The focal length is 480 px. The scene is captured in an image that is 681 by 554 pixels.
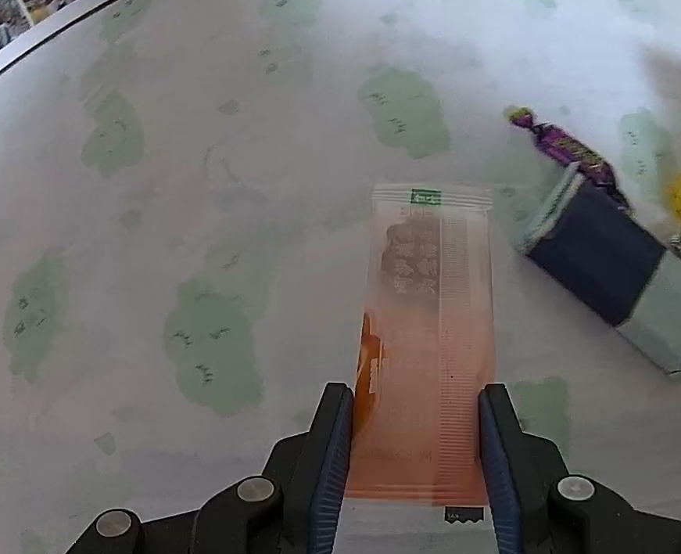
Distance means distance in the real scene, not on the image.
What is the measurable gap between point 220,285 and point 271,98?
116 millimetres

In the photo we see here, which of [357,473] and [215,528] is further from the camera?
[357,473]

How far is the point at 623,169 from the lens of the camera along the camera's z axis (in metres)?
0.24

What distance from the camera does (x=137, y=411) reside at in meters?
0.22

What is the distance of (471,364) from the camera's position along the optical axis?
0.12 meters

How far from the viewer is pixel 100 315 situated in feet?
0.79

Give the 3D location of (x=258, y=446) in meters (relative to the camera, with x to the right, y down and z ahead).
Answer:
(-0.040, 0.078, 0.214)

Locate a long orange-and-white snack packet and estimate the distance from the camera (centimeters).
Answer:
(431,323), 12.9 centimeters

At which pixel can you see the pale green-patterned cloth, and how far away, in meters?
(232,41), 0.291 meters

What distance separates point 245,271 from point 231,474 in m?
0.10

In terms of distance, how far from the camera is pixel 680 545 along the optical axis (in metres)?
0.06

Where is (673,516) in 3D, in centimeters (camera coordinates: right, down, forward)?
(16.7, 12.7, 18.2)

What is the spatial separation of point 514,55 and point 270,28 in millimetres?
163

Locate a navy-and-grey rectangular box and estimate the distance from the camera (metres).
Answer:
(627, 276), 0.208 metres

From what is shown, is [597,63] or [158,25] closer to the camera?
[597,63]

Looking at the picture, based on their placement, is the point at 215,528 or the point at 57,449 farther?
the point at 57,449

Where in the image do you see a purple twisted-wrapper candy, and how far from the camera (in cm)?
(564, 147), 23.8 cm

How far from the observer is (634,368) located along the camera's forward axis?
0.21m

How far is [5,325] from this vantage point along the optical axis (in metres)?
0.24

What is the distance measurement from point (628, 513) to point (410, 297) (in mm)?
85

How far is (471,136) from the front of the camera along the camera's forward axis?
0.837 ft
